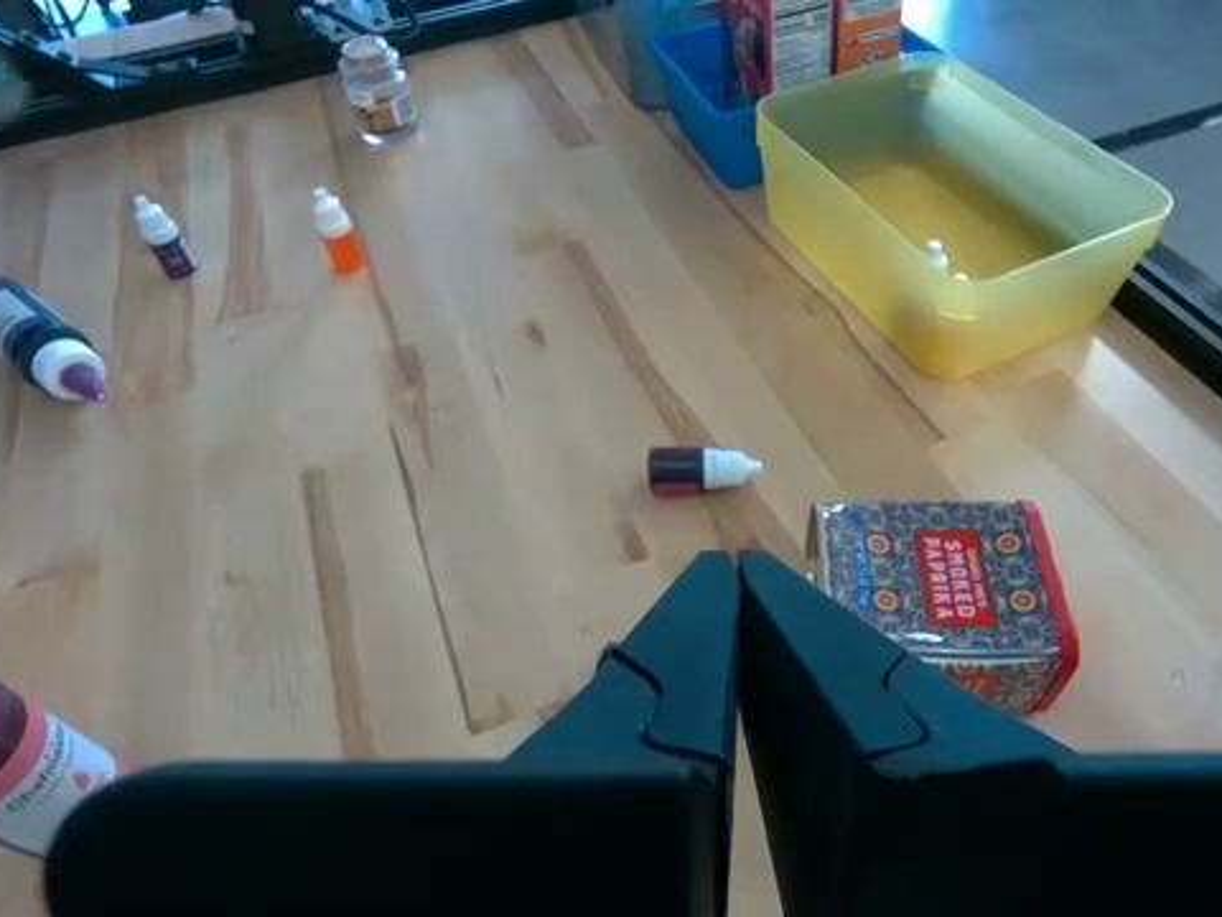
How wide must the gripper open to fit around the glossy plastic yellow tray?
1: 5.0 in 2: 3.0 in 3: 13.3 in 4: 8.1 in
4: 8.1 in

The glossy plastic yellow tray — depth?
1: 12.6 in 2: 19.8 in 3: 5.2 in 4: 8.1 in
2: 19.8 in

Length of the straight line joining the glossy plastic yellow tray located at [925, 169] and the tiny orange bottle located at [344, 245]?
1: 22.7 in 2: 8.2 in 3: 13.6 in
3: 13.6 in

